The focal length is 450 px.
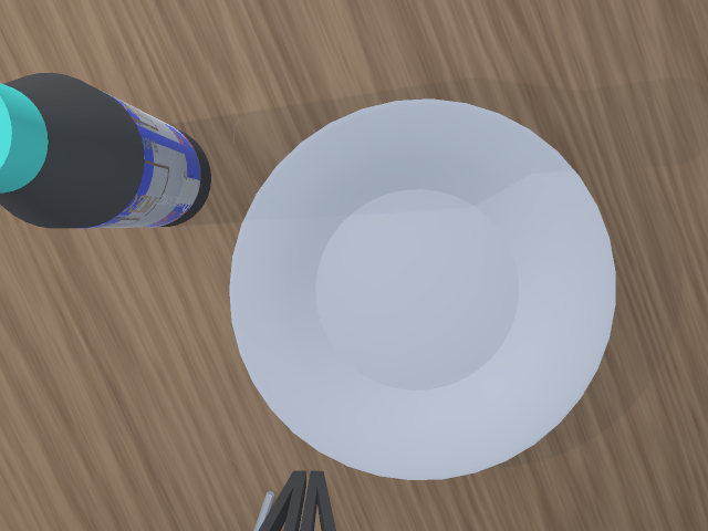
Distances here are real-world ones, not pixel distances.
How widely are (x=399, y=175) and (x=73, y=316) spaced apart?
18.5 cm

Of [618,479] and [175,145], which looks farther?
[618,479]

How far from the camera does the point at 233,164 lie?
0.23 metres

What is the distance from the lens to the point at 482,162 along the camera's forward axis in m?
0.21

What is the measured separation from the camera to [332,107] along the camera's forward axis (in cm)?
22.6

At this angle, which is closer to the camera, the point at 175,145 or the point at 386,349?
the point at 175,145

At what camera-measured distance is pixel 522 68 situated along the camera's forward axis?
22.2 cm

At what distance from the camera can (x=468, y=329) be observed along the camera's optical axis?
0.757ft

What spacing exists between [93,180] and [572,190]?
19.4 cm

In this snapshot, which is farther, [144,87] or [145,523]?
[145,523]

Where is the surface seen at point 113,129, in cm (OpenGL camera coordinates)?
(-7.7, 4.3, -14.5)

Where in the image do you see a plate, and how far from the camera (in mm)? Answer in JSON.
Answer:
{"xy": [423, 289], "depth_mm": 229}

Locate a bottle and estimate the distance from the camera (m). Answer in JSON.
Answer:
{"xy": [93, 159], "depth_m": 0.140}

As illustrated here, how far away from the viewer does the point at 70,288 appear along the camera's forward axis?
0.24 m

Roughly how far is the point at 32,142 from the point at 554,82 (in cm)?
21.8

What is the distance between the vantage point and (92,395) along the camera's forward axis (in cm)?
24.3

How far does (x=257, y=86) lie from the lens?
226 millimetres

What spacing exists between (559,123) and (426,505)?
8.26 inches

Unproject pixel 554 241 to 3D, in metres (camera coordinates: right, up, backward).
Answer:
(0.096, 0.011, -0.218)
